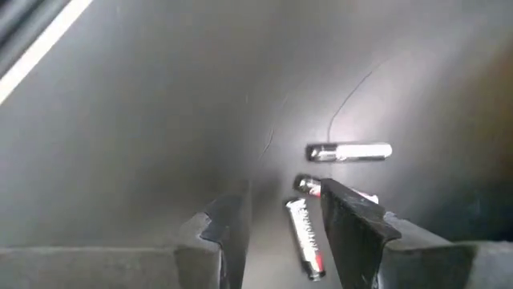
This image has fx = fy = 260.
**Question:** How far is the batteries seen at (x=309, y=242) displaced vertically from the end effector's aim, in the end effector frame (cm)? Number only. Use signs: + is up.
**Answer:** -4.4

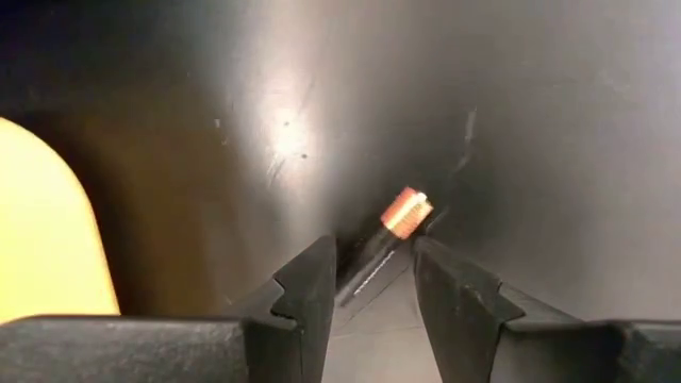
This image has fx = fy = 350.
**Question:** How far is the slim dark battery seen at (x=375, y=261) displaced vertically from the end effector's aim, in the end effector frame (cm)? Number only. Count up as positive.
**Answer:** -0.5

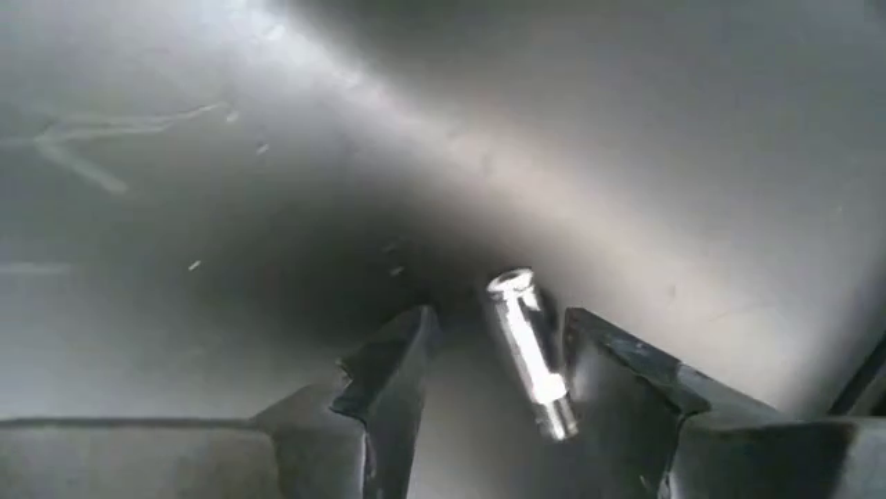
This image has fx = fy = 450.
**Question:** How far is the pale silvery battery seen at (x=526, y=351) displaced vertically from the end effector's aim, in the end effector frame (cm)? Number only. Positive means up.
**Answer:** -0.4

